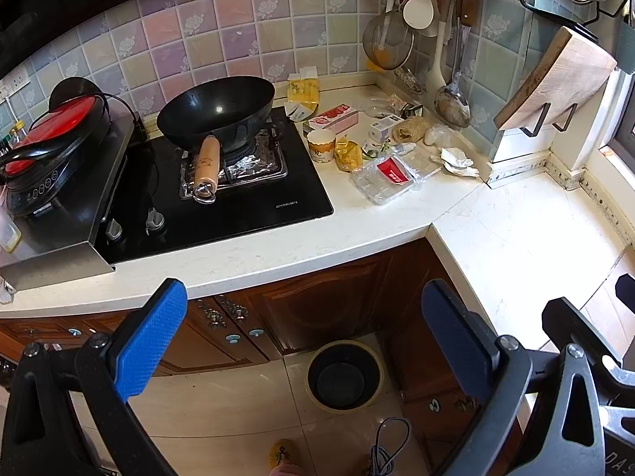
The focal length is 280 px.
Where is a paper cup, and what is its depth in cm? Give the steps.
Position in the image: (320, 146)
Edge pixels: (321, 129), (321, 163)
Span in pixels = 163 - 129 = 34 px
True span ≈ 7.0 cm
Depth = focal length × true span / span in pixels = 280 × 7.0 / 34 = 57.6 cm
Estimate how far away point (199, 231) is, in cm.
45.9
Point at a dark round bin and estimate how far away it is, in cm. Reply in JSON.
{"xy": [344, 376], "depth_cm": 89.3}
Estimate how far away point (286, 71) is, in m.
0.759
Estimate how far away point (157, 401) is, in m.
0.818
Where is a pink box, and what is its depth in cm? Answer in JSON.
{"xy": [332, 119], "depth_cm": 62.0}
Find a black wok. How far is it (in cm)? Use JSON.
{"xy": [217, 113], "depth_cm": 59.1}
